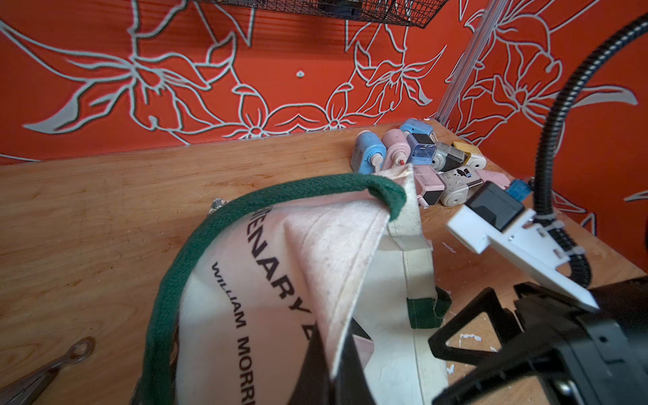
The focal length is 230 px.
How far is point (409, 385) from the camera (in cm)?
23.5
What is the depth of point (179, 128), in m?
0.499
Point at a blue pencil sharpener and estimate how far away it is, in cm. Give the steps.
Position in the image: (370, 152)
Opposite edges: (354, 149), (385, 157)
Span in pixels = sqrt((385 - 354)^2 + (157 - 149)^2) = 32 px
Actual span: about 6.9 cm
Depth = focal length * actual span / span in pixels = 230 * 6.9 / 32 = 49.6 cm
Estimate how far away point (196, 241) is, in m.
0.133
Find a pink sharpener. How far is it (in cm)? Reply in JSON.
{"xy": [395, 139], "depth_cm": 50.2}
